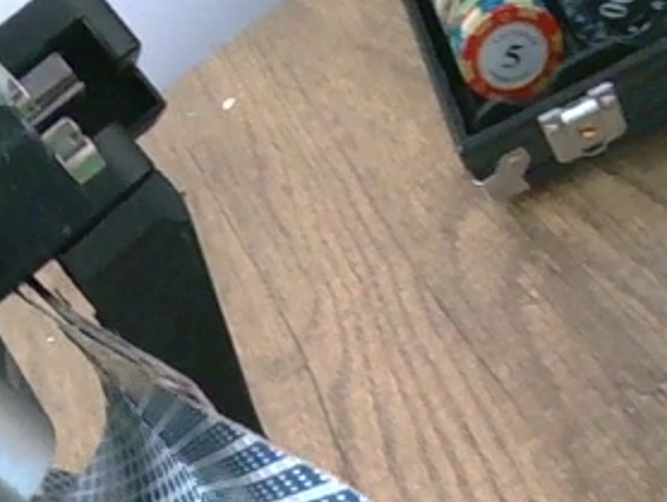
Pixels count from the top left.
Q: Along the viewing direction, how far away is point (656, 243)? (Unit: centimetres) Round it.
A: Roughly 33cm.
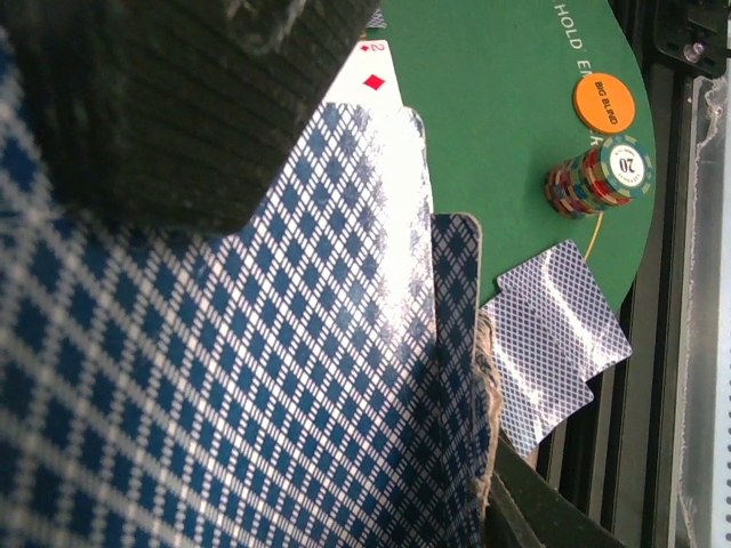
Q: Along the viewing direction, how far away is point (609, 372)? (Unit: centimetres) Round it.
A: Roughly 29cm.
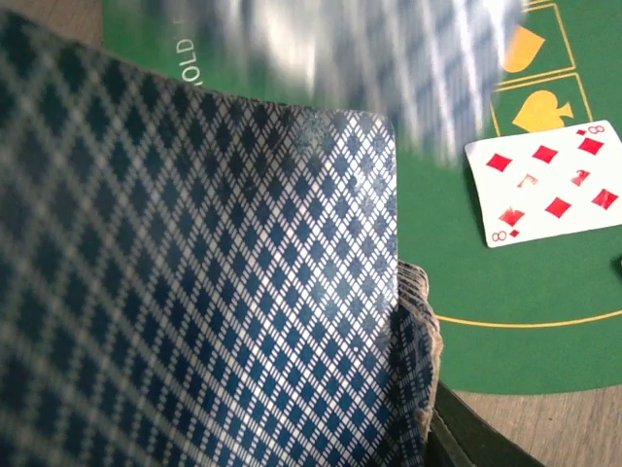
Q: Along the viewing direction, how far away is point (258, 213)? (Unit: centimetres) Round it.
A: Roughly 5cm.
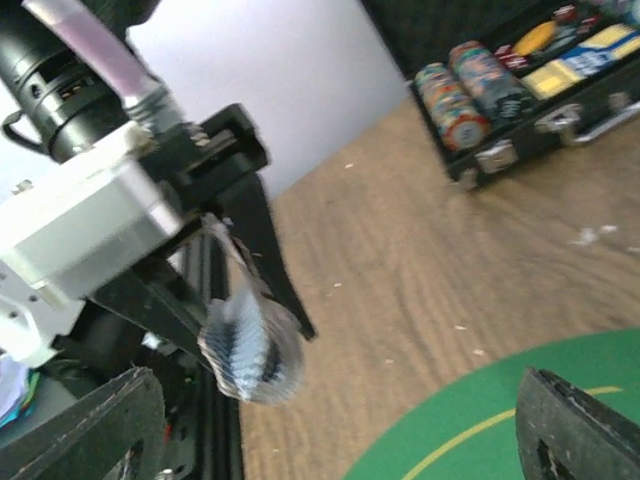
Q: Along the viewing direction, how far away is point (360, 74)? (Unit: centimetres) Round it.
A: Roughly 65cm.
